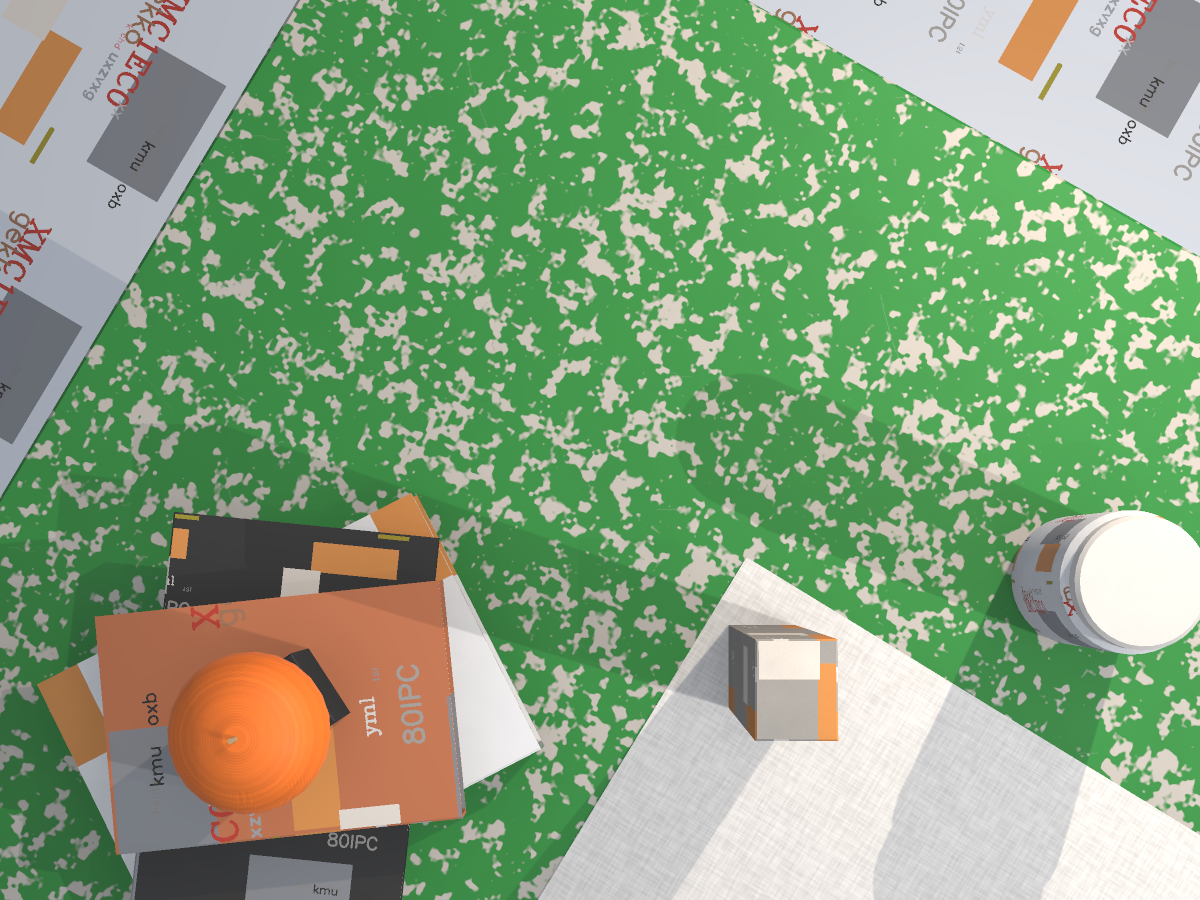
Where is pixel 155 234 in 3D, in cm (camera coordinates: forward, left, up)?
(170.9, 39.8, 19.3)

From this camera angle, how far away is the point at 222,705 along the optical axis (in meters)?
0.837

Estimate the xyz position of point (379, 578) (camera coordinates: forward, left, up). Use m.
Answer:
(0.983, 0.114, -0.066)

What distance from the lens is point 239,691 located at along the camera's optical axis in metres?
0.840

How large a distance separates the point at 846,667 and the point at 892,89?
1.030 ft

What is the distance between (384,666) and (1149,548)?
0.375m

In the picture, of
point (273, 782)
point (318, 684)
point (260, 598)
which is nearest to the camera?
point (273, 782)

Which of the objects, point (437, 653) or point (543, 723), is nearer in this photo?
point (437, 653)

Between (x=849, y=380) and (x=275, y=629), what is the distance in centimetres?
33.1

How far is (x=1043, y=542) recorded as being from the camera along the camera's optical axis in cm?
96.7

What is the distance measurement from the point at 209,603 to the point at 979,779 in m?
0.416

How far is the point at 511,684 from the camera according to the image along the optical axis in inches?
40.12

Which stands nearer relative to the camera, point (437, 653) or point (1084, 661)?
point (437, 653)

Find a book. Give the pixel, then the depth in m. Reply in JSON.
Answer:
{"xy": [369, 745], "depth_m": 0.953}

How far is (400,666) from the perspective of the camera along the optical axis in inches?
37.63

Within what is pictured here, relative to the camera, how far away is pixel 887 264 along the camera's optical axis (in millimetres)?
1032

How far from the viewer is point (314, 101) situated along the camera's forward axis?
1040 mm

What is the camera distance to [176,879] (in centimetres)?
97.4
